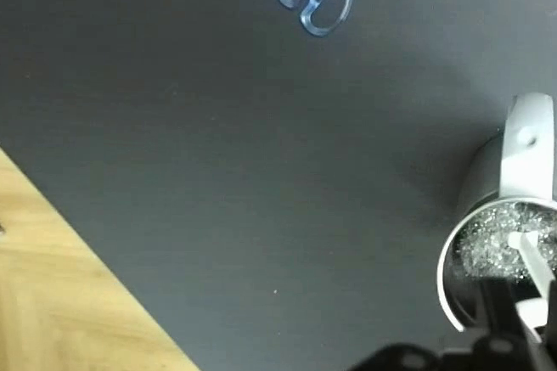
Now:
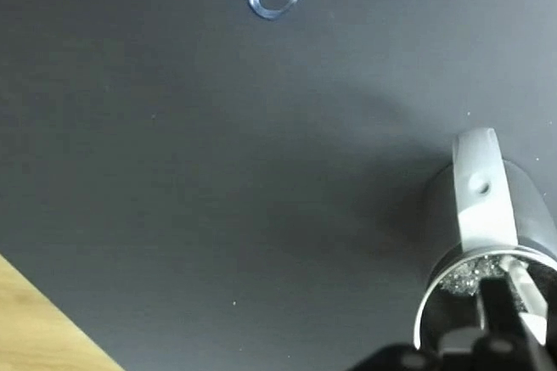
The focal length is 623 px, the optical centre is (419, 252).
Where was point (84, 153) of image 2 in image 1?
[152, 149]
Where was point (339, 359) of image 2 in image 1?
[368, 350]
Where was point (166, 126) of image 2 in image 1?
[224, 128]
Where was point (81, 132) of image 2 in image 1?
[150, 130]
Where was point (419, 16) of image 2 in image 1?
[457, 36]
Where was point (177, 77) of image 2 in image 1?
[235, 85]
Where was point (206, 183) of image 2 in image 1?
[257, 182]
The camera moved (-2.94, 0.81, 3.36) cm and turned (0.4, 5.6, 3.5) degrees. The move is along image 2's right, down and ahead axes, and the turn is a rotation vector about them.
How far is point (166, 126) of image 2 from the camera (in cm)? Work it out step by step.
In image 1: (224, 128)
Lens distortion: small
With the camera's turn undone = (224, 128) rotated by (-0.4, -5.6, -3.5) degrees = (148, 142)
Parallax in x = 148 − 166 = -18 px
Pixels from centre = 148 − 419 = -271 px
Depth = (focal length × move right − pixels from centre × move ahead) ÷ parallax = (623 × (-2.94) − (-271) × 3.36) ÷ (-18) = (-1831.62 − (-910.56)) ÷ (-18) = -921.06 ÷ (-18) = 51.2 cm
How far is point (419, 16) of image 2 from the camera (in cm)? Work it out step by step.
In image 1: (457, 36)
Lens distortion: small
With the camera's turn undone = (457, 36) rotated by (-0.4, -5.6, -3.5) degrees = (383, 41)
Parallax in x = 383 − 419 = -36 px
Pixels from centre = 383 − 419 = -36 px
Depth = (focal length × move right − pixels from centre × move ahead) ÷ parallax = (623 × (-2.94) − (-36) × 3.36) ÷ (-36) = (-1831.62 − (-120.96)) ÷ (-36) = -1710.66 ÷ (-36) = 47.5 cm
